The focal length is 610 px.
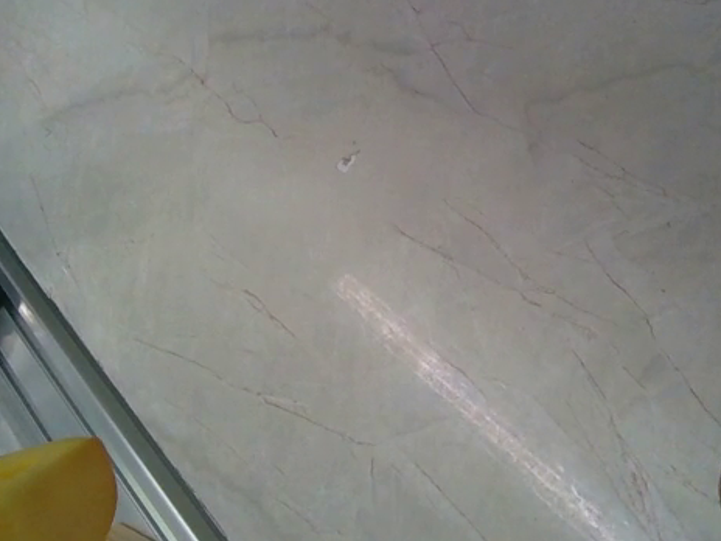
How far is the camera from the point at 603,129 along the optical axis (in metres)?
0.178

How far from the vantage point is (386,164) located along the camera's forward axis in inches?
8.71

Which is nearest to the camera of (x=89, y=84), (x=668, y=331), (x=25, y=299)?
(x=668, y=331)

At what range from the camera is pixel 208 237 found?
27.3 cm

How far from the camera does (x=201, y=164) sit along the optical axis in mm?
275

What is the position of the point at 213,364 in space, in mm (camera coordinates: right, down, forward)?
(-63, 40, 273)

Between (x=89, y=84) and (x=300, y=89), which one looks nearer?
(x=300, y=89)

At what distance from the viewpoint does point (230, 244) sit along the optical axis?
0.872 ft

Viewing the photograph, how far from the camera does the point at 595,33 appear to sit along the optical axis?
0.585ft

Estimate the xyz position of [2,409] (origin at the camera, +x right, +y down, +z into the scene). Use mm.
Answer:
(-203, 79, 366)

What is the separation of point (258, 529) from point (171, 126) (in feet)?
0.593

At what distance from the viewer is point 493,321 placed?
0.656 feet

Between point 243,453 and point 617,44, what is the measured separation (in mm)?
211

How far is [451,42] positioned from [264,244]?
110 millimetres

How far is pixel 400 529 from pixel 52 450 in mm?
161

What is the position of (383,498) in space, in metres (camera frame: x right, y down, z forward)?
(0.009, 0.083, 0.226)

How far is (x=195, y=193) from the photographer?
0.911 ft

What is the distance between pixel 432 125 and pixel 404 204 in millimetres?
30

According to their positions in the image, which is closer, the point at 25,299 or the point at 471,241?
the point at 471,241

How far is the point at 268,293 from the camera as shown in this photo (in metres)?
0.254

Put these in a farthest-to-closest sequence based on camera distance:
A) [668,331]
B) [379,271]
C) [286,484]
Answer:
[286,484] → [379,271] → [668,331]

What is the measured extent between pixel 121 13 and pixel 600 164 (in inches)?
9.75

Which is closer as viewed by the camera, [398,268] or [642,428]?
[642,428]
